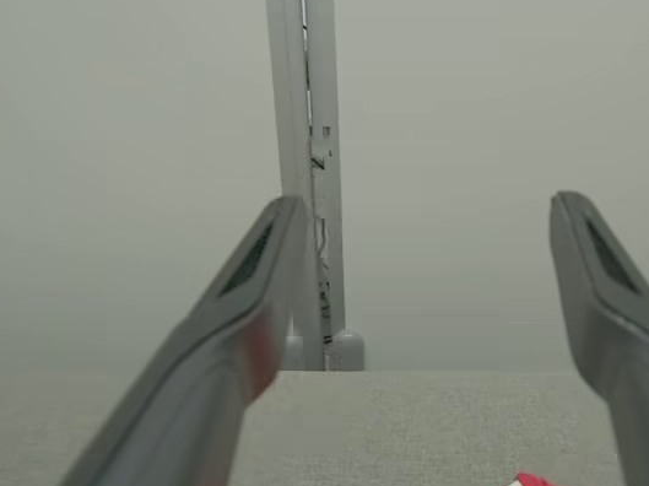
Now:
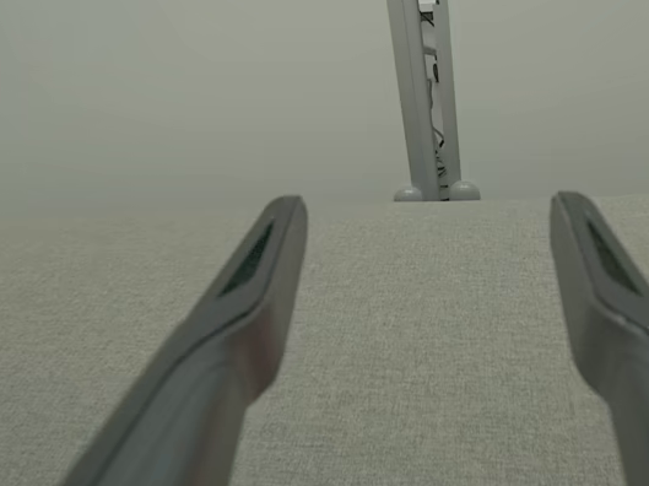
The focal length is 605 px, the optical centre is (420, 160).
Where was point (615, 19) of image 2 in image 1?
[498, 179]
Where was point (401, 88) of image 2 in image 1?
hidden
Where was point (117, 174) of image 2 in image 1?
out of view
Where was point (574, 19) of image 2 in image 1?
[460, 176]
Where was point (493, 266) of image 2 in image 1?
[344, 471]
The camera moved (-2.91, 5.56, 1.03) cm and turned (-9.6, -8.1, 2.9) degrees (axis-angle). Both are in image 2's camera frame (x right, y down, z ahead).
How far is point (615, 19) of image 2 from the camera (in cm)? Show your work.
Same point in image 1: (498, 179)
Lens distortion: small
With the camera's turn undone = (498, 179) rotated by (9.6, 8.1, -2.9) degrees = (587, 70)
Disparity in y = 70 - 19 = 51 px
Pixels from centre = 70 - 160 = -90 px
Depth = (focal length * move down - pixels from centre * move ahead) / disparity = (605 * 5.56 - (-90) * 1.03) / 51 = (3363.8 - (-92.7)) / 51 = 3456.5 / 51 = 67.8 cm
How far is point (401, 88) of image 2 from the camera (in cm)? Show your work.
Same point in image 1: hidden, so can't triangulate
Depth by eye ≈ 73.2 cm
